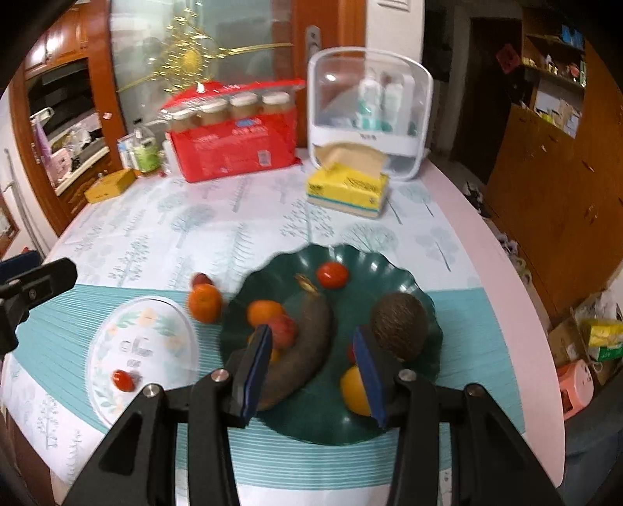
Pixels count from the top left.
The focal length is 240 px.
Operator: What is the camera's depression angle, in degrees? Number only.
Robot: 45
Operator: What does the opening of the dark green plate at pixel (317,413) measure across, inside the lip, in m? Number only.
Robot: 0.226
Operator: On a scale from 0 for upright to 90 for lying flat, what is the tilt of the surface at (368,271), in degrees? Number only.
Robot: 62
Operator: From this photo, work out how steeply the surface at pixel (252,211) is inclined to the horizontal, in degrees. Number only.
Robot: 0
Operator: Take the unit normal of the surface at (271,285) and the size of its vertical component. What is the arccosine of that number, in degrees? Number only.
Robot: 27
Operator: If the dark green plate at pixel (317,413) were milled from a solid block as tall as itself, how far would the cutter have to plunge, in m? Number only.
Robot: 0.020
